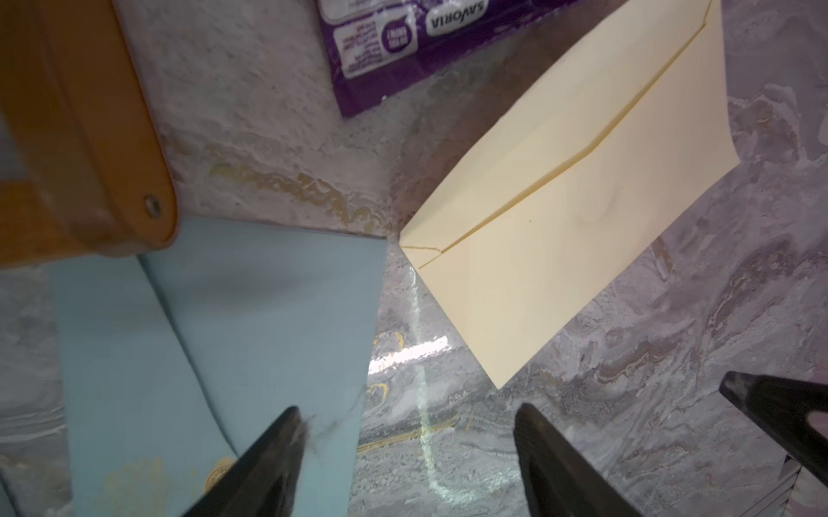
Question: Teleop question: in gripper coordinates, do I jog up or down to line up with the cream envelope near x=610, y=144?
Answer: Move the gripper up.

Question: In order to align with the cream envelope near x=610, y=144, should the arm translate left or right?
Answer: Easy: right.

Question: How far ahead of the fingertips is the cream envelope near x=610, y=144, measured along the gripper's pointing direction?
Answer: Roughly 10.6 centimeters.

